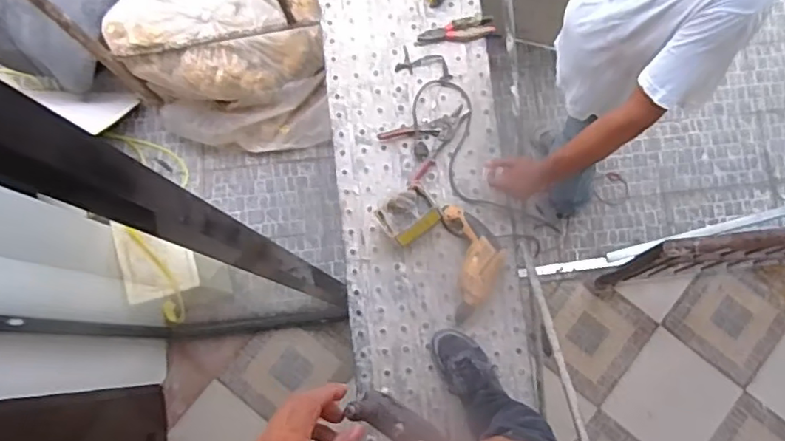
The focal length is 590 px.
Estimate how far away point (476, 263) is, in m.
1.35
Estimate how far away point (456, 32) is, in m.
1.52
